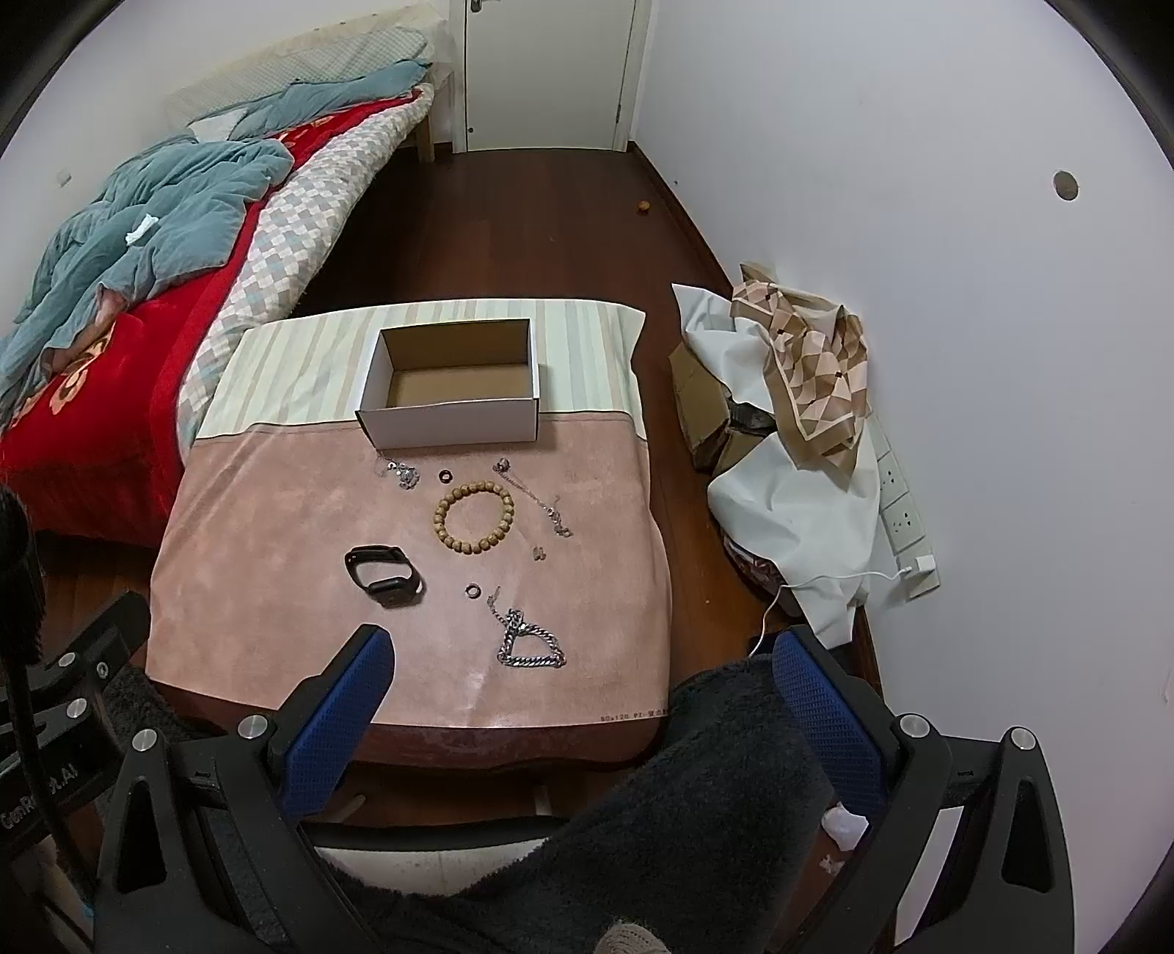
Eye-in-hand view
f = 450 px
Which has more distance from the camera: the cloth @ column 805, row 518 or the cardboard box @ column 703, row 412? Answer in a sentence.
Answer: The more distant is the cardboard box.
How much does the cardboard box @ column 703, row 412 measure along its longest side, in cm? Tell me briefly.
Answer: Looks like 25.0 cm.
